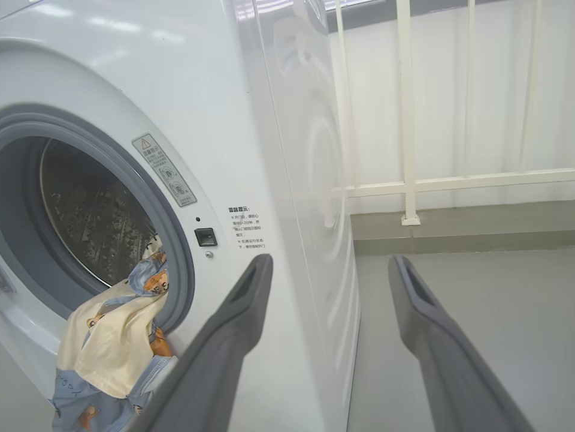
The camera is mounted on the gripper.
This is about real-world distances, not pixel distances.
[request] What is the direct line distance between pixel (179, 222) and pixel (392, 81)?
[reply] 81.9 cm
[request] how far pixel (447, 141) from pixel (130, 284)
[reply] 95.6 cm
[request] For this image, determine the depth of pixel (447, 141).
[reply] 91.4 cm
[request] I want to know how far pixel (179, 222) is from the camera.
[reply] 34.2 cm
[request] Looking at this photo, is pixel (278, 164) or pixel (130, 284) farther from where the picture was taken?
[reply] pixel (130, 284)
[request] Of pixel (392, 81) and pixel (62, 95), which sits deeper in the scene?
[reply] pixel (392, 81)
